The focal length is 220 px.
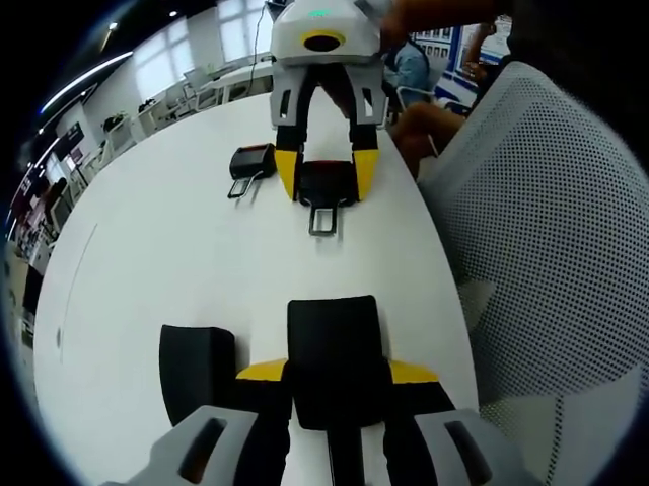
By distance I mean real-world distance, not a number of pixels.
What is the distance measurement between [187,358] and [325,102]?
0.474 metres

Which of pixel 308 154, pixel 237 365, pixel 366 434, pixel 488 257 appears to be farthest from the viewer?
pixel 308 154

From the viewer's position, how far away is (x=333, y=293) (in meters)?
0.154

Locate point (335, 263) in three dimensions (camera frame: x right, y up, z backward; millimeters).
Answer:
(1, -4, -167)

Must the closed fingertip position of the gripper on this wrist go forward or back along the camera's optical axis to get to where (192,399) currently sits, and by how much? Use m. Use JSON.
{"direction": "back", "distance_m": 0.028}

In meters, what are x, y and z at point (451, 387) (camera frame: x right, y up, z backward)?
(0.082, -0.090, -0.115)

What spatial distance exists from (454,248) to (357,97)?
0.165 m

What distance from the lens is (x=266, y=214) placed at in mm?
195

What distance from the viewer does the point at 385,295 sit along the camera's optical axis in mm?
152

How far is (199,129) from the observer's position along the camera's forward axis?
353 millimetres

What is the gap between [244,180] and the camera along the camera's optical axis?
0.219 meters

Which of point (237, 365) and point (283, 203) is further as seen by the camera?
point (283, 203)

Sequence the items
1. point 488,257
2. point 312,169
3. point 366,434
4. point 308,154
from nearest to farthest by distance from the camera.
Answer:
point 366,434, point 488,257, point 312,169, point 308,154

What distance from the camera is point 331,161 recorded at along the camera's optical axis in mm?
193

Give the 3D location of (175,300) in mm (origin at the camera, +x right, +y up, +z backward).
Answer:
(-138, -37, -150)

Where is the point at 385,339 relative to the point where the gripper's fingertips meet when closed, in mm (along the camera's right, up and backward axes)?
(32, 4, -21)

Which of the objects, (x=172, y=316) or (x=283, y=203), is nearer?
(x=172, y=316)

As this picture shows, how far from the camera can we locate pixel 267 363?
0.315 feet

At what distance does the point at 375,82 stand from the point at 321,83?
0.061 meters

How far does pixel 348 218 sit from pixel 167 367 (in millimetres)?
185

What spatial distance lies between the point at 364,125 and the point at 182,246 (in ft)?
0.679

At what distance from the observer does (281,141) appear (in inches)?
6.63

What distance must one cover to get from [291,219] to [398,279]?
106mm

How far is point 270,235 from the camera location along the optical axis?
0.598 ft

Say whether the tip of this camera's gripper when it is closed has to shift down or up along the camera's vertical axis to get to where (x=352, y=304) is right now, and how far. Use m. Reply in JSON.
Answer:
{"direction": "up", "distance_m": 0.033}

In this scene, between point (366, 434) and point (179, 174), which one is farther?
point (179, 174)

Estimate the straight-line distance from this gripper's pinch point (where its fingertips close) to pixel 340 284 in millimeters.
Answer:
58
